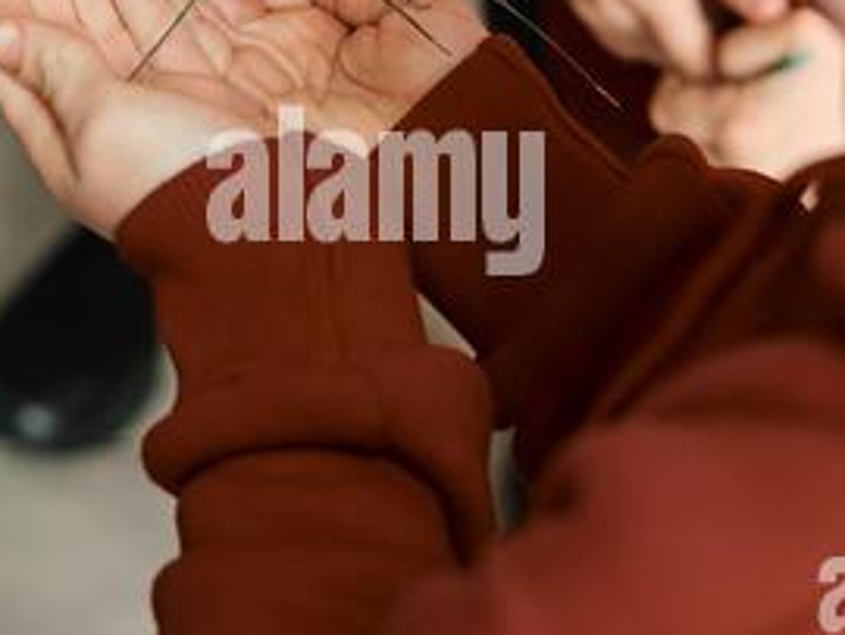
From the camera, how far is the black shoe at (x=67, y=351) in m? 1.3 metres
